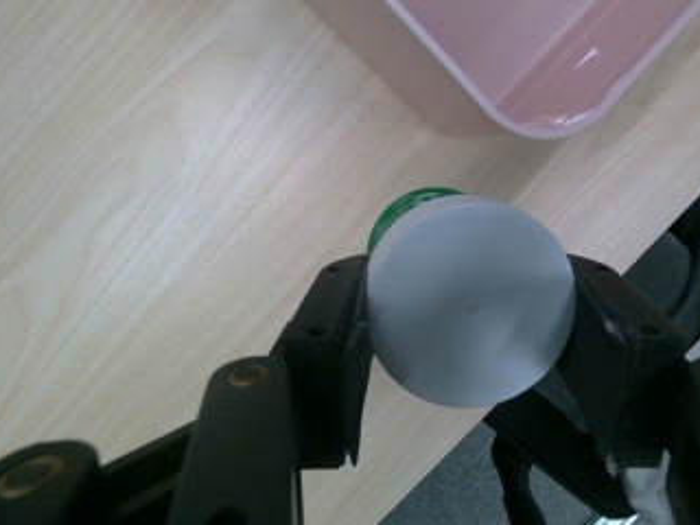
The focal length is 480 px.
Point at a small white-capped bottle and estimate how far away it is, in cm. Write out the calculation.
Location: (469, 296)
Opposite edges: (470, 195), (470, 407)
Apparent size = 407 - 195 = 212 px
Real size ≈ 4.1 cm
Depth = focal length * real size / apparent size = 480 * 4.1 / 212 = 9.3 cm
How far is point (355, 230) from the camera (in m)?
0.268
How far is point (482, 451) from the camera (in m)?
1.129
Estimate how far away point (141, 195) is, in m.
0.247
